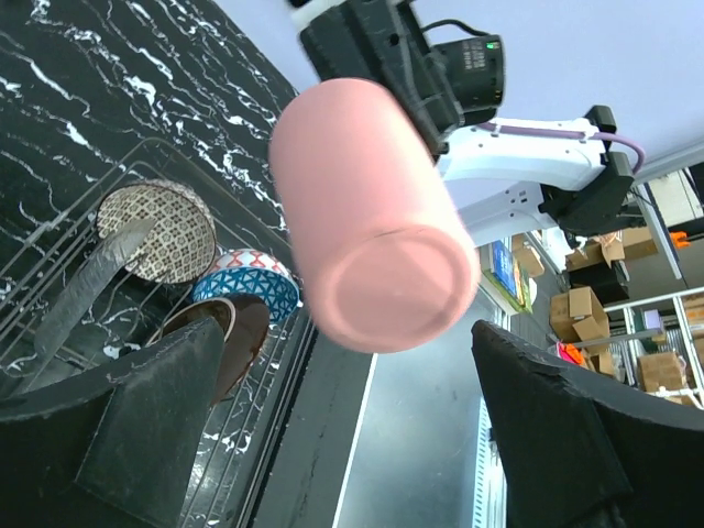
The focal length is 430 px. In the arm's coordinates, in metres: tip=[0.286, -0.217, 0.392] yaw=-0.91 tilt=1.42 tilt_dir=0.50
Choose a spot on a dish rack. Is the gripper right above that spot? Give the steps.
Dish rack: pixel (37, 266)
Spot straight below the gripper: (348, 323)
Gap right in the picture ~ -0.059 m
Gap up in the picture ~ 0.139 m
Picture right, in the arm's axes = (cos(yaw), sin(yaw)) = (cos(-0.91), sin(-0.91)) = (0.614, -0.790)
Picture up, in the arm's axes = (-sin(yaw), cos(yaw)) = (0.790, 0.614)
Move = gap right * picture right + gap up * picture up = -0.059 * (0.614, -0.790) + 0.139 * (0.790, 0.614) = (0.074, 0.132) m
Target = tip + move = (0.286, -0.217) + (0.074, 0.132) = (0.360, -0.085) m
Length of the move = sqrt(0.074**2 + 0.132**2) = 0.151 m
Lined up (within 0.02 m)? 0.151 >= 0.02, so no
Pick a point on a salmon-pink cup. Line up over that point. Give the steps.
Salmon-pink cup: pixel (385, 253)
Spot straight below the gripper: (348, 323)
Gap right in the picture ~ -0.007 m (measured in the arm's xy plane; from this camera angle, the point appears right of the landing spot)
Gap up in the picture ~ 0.016 m
Picture right, in the arm's axes = (cos(yaw), sin(yaw)) = (cos(-0.91), sin(-0.91)) = (0.614, -0.790)
Picture up, in the arm's axes = (-sin(yaw), cos(yaw)) = (0.790, 0.614)
Move = gap right * picture right + gap up * picture up = -0.007 * (0.614, -0.790) + 0.016 * (0.790, 0.614) = (0.008, 0.015) m
Target = tip + move = (0.286, -0.217) + (0.008, 0.015) = (0.294, -0.202) m
Length of the move = sqrt(0.008**2 + 0.015**2) = 0.017 m
Lined up before moving (within 0.02 m)? 0.017 < 0.02, so yes
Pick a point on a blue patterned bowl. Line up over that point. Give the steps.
Blue patterned bowl: pixel (243, 270)
Spot straight below the gripper: (348, 323)
Gap right in the picture ~ 0.097 m (measured in the arm's xy plane; from this camera angle, the point appears left of the landing spot)
Gap up in the picture ~ 0.150 m
Picture right, in the arm's axes = (cos(yaw), sin(yaw)) = (cos(-0.91), sin(-0.91)) = (0.614, -0.790)
Picture up, in the arm's axes = (-sin(yaw), cos(yaw)) = (0.790, 0.614)
Move = gap right * picture right + gap up * picture up = 0.097 * (0.614, -0.790) + 0.150 * (0.790, 0.614) = (0.178, 0.015) m
Target = tip + move = (0.286, -0.217) + (0.178, 0.015) = (0.464, -0.202) m
Length of the move = sqrt(0.178**2 + 0.015**2) = 0.179 m
Lined up before moving (within 0.02 m)? 0.179 >= 0.02, so no
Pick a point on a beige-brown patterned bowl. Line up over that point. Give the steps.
Beige-brown patterned bowl: pixel (179, 248)
Spot straight below the gripper: (348, 323)
Gap right in the picture ~ 0.043 m (measured in the arm's xy plane; from this camera angle, the point appears left of the landing spot)
Gap up in the picture ~ 0.171 m
Picture right, in the arm's axes = (cos(yaw), sin(yaw)) = (cos(-0.91), sin(-0.91)) = (0.614, -0.790)
Picture up, in the arm's axes = (-sin(yaw), cos(yaw)) = (0.790, 0.614)
Move = gap right * picture right + gap up * picture up = 0.043 * (0.614, -0.790) + 0.171 * (0.790, 0.614) = (0.161, 0.071) m
Target = tip + move = (0.286, -0.217) + (0.161, 0.071) = (0.447, -0.146) m
Length of the move = sqrt(0.161**2 + 0.071**2) = 0.176 m
Lined up before moving (within 0.02 m)? 0.176 >= 0.02, so no
